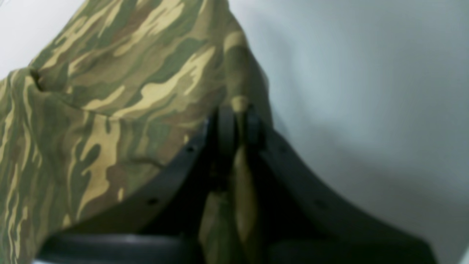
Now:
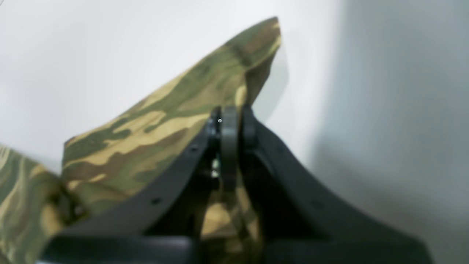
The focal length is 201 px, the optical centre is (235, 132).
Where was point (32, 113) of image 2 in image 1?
out of view
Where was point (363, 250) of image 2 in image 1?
on the gripper
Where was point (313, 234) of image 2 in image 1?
on the gripper
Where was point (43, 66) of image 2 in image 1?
out of view
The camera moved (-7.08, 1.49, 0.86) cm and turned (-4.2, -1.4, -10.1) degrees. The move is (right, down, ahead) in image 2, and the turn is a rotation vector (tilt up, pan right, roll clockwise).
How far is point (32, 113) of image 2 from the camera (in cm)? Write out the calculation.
Same point in image 1: out of view, so can't triangulate
Estimated depth ≈ 19.3 cm
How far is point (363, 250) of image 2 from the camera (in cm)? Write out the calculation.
Same point in image 1: it moves with the camera, so can't triangulate
Estimated depth ≈ 3.8 cm
